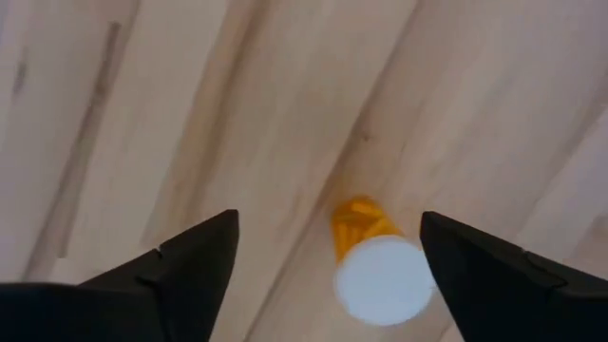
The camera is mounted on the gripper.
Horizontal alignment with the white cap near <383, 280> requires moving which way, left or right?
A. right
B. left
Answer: A
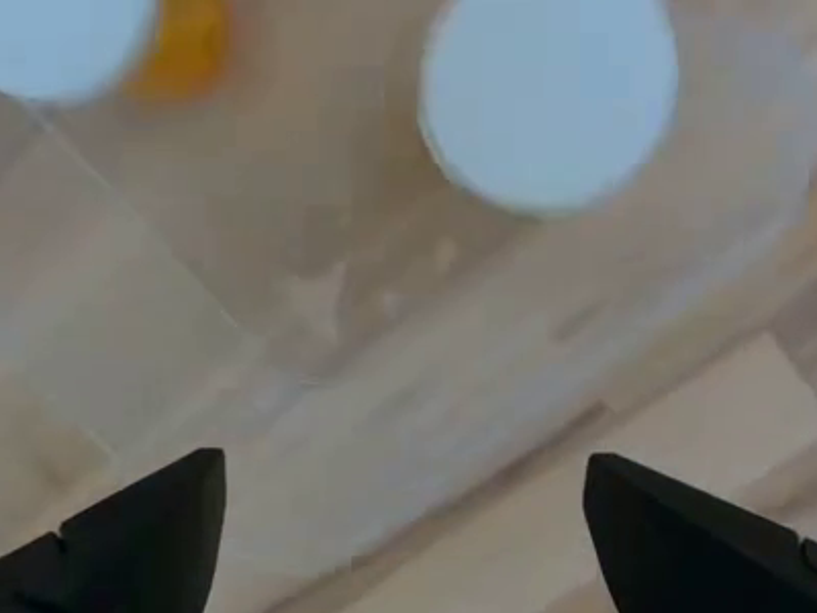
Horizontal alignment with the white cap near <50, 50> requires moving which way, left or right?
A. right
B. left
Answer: B
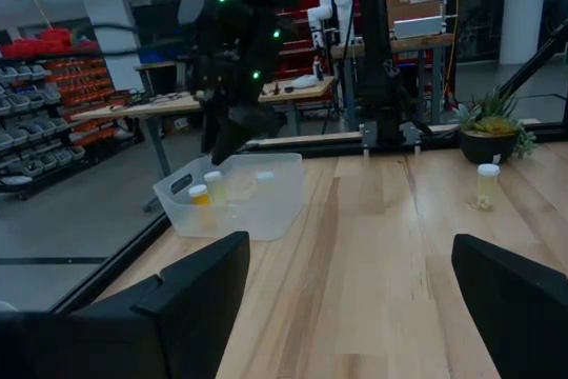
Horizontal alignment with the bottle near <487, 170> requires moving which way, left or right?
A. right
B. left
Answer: A
